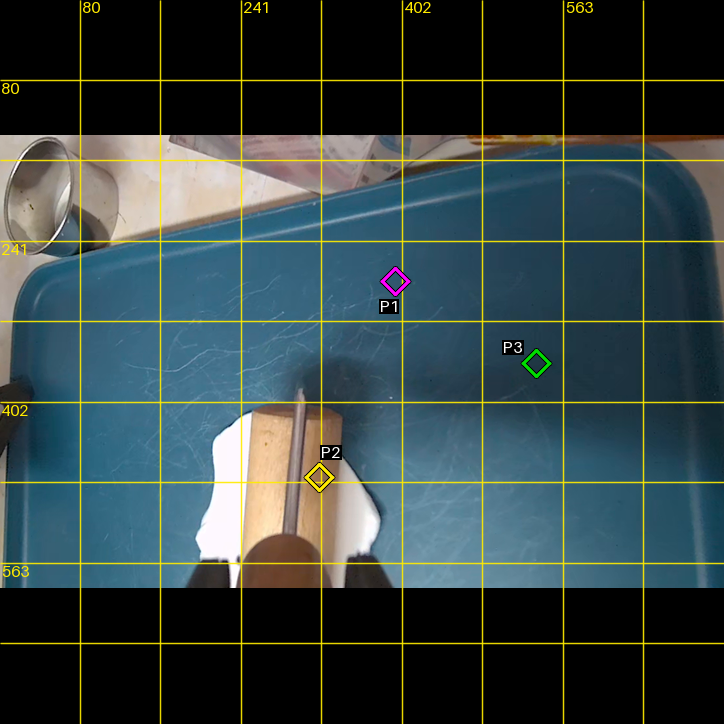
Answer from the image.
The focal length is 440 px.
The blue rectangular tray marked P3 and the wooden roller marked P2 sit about 87 millimetres from each other.
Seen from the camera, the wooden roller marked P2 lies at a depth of 159 millimetres.
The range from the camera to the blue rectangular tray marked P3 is 174 millimetres.
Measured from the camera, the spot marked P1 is 188 millimetres away.
